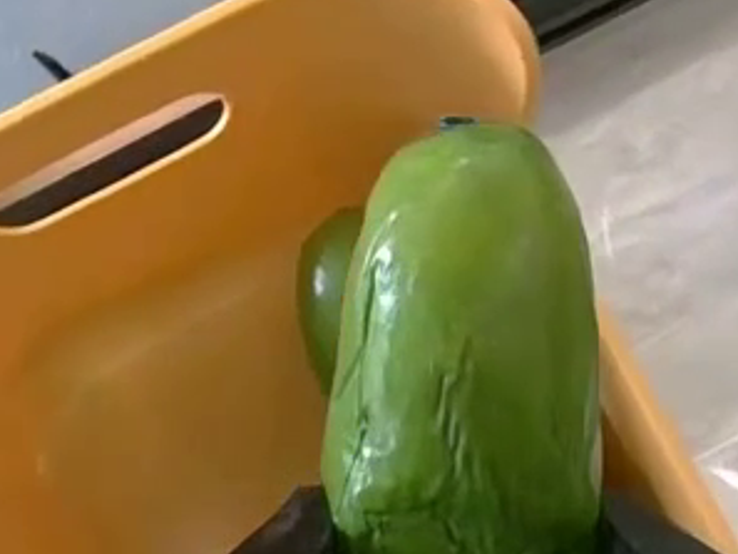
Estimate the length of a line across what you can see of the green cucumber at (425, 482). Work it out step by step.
Real size ≈ 3.0 cm
Opposite edges: (325, 489), (600, 470)
Size in pixels = √((600 − 325)² + (489 − 470)²) = 276 px
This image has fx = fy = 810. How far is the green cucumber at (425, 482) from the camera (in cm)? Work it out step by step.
Depth = focal length × real size ÷ size in pixels = 810 × 3.0 ÷ 276 = 8.8 cm
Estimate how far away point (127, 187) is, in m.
0.154
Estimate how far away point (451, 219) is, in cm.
8.6
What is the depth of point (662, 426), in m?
0.140
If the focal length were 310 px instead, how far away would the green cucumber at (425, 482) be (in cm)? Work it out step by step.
Depth = focal length × real size ÷ size in pixels = 310 × 3.0 ÷ 276 = 3.4 cm
